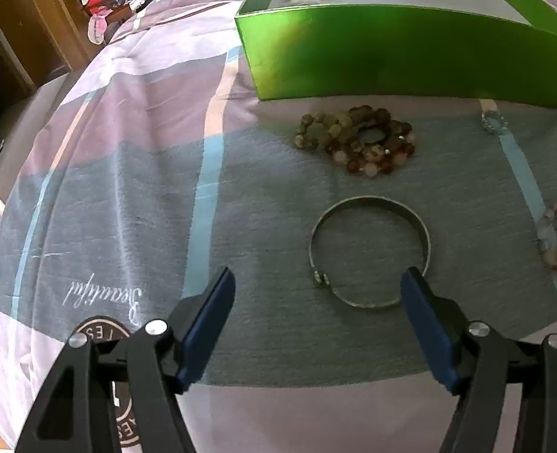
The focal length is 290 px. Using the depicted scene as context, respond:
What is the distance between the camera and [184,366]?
7.0 cm

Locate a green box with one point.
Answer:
(411, 51)

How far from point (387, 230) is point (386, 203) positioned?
1.5cm

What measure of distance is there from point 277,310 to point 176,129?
0.517 ft

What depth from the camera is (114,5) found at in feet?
5.937

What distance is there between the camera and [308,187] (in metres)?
0.165

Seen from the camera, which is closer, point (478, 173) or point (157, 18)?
point (478, 173)

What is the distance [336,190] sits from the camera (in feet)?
0.526

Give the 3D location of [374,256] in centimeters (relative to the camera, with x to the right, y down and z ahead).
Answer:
(4.8, 1.5, 14.0)

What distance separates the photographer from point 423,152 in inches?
6.30

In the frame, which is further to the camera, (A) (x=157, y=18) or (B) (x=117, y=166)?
(A) (x=157, y=18)

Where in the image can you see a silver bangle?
(370, 252)

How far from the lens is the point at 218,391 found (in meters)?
0.124

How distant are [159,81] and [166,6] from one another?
27.3 centimetres

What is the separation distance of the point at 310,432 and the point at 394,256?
0.316 feet

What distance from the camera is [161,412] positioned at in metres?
0.051

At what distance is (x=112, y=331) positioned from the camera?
14.8 cm

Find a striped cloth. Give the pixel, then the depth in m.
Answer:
[136,178], 0.191 m

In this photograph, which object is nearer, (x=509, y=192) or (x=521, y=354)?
(x=521, y=354)

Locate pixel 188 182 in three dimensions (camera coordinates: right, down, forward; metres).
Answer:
(-0.060, -0.027, 0.184)
